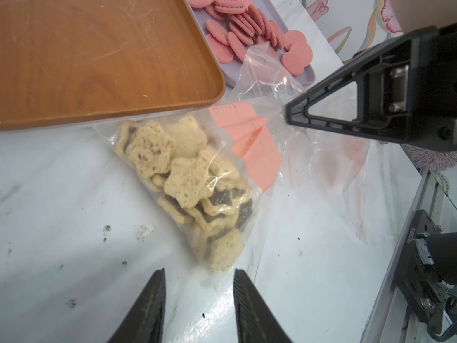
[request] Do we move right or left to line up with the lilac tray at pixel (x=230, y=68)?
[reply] right
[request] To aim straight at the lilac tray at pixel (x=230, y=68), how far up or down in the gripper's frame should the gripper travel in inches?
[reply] up 3.3 in
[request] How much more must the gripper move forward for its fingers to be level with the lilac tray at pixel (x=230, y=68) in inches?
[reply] 8.5 in
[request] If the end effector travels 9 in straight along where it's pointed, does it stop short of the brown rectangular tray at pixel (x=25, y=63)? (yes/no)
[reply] no
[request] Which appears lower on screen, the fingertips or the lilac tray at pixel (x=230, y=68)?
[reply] the fingertips
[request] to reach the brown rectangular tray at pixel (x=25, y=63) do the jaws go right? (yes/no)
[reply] no
